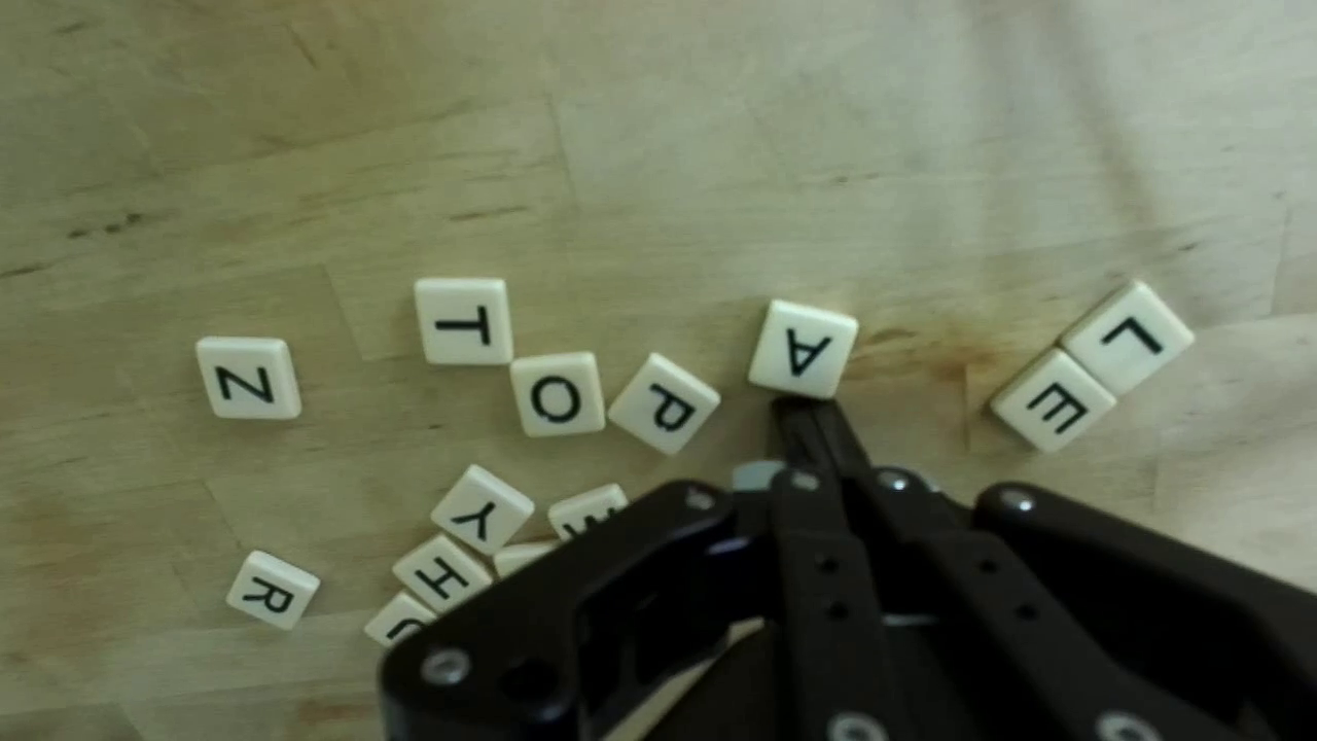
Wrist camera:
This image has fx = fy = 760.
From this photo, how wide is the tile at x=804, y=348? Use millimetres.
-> 20 mm
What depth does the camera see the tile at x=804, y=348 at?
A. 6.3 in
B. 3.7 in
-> A
